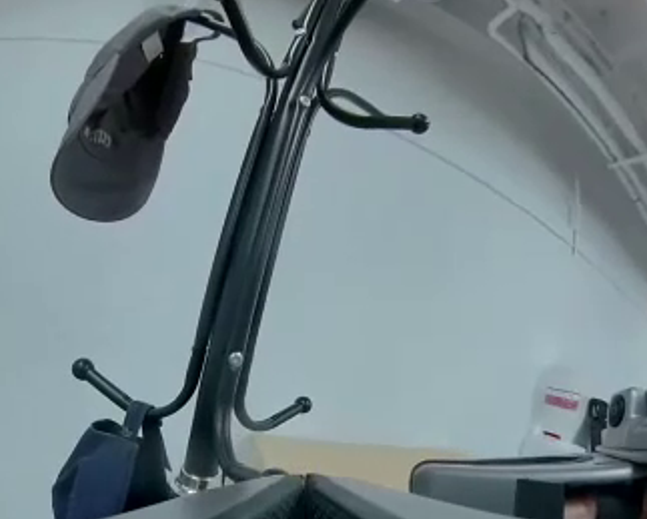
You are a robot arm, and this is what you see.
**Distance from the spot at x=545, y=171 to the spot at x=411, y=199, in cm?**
146.5 centimetres

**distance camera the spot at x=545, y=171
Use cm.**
212.5 centimetres

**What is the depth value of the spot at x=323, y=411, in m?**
1.167 metres

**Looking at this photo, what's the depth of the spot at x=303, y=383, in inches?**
45.6 inches

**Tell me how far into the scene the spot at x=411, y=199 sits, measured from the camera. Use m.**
1.530 metres

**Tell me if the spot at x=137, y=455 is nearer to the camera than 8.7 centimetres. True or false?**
false

